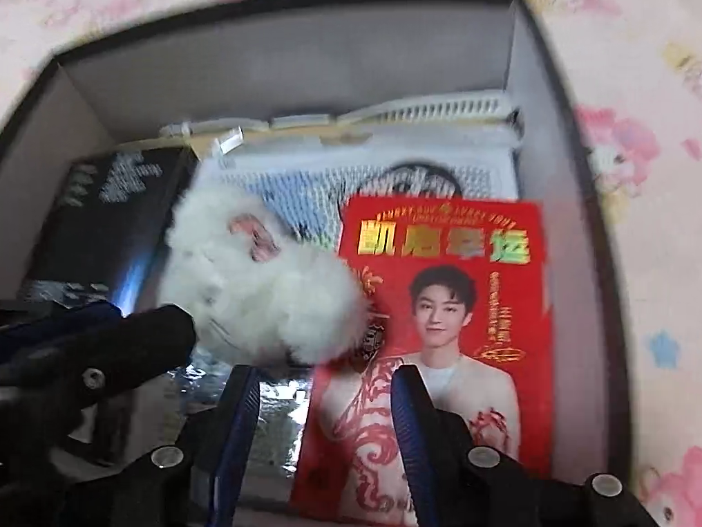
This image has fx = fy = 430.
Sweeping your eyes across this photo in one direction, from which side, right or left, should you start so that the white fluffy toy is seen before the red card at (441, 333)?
Left.
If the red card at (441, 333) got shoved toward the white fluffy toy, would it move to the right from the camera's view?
No.
